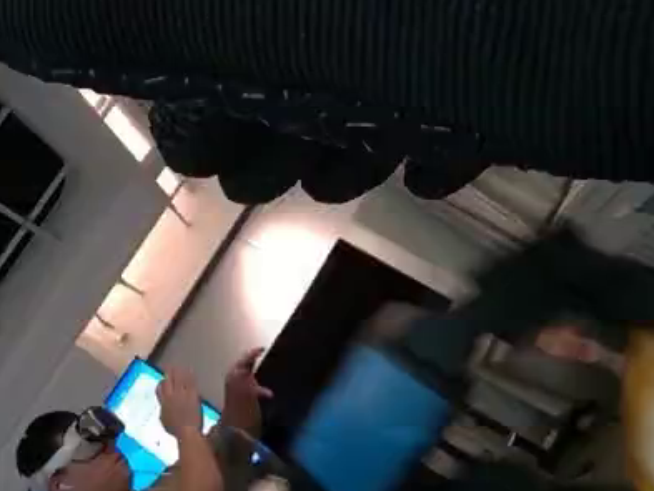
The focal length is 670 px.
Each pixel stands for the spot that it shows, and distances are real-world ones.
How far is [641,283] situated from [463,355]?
0.054m

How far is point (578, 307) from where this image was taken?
0.675ft

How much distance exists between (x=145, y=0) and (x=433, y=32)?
0.122ft

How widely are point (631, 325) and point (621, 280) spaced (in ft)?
0.044

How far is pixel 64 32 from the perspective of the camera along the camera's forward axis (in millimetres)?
87

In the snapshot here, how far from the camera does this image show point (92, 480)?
1.159m

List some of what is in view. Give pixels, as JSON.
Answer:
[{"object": "headset", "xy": [99, 426]}]

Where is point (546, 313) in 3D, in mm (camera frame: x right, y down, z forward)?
(65, 21, 208)

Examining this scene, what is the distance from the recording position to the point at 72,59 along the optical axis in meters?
0.089

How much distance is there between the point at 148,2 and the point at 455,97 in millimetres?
41

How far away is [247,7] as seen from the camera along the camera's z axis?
0.283 feet

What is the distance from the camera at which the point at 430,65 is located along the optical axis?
8.8 centimetres

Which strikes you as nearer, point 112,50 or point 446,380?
point 112,50

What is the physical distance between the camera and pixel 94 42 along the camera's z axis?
87 mm

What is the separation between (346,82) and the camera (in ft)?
0.291

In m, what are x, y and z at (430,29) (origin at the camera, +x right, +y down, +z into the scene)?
(0.013, -0.027, 0.087)

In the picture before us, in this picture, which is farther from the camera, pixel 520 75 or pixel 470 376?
pixel 470 376

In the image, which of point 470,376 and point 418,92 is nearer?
point 418,92
